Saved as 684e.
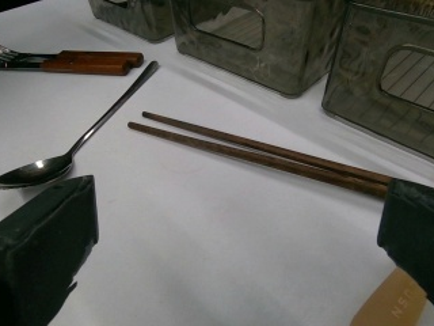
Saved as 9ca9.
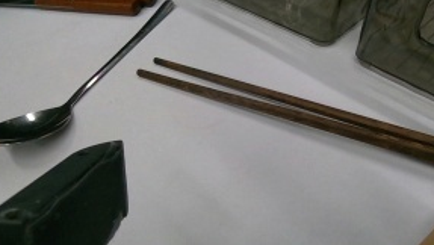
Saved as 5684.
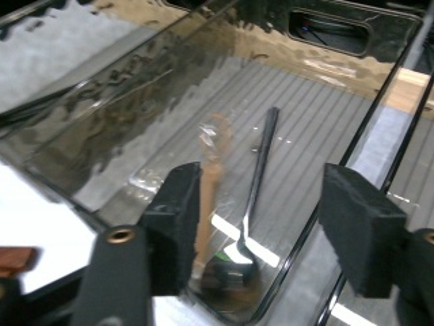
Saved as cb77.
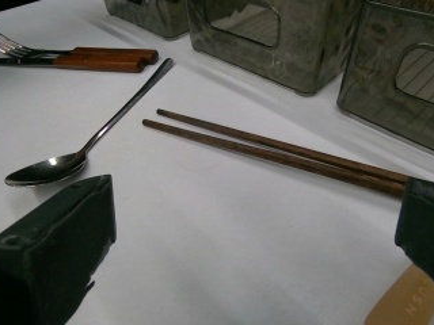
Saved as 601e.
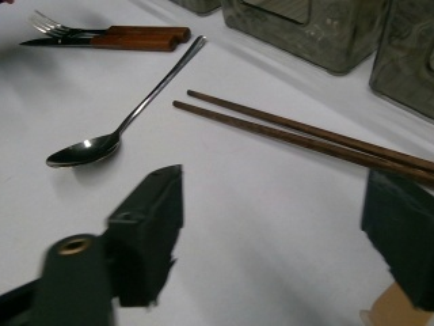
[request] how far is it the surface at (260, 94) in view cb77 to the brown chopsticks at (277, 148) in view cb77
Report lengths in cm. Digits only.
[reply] 6.6
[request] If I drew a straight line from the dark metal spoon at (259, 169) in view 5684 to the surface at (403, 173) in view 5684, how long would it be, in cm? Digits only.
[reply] 11.1
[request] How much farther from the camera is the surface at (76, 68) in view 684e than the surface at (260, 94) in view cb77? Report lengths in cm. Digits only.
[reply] 4.8
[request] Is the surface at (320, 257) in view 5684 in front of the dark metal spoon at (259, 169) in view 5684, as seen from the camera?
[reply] yep
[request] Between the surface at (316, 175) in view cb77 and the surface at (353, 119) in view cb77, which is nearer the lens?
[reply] surface at (316, 175) in view cb77
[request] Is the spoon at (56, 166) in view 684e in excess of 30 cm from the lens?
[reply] nope
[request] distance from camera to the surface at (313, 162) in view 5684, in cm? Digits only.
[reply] 23.7
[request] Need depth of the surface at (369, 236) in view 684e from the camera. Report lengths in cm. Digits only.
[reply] 15.2
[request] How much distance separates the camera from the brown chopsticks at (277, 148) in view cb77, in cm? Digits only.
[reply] 19.7
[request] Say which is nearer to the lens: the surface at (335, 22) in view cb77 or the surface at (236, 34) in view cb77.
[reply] surface at (335, 22) in view cb77
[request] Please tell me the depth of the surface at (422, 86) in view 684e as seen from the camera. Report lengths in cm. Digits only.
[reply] 23.6
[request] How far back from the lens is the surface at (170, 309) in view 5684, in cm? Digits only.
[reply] 18.4
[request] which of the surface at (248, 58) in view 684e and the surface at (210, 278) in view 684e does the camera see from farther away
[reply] surface at (248, 58) in view 684e
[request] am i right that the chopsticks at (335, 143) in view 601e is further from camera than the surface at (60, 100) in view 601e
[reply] nope
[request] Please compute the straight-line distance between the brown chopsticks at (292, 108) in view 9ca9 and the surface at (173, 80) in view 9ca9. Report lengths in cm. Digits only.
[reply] 8.0
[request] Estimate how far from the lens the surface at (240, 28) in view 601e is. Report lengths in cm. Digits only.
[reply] 28.4
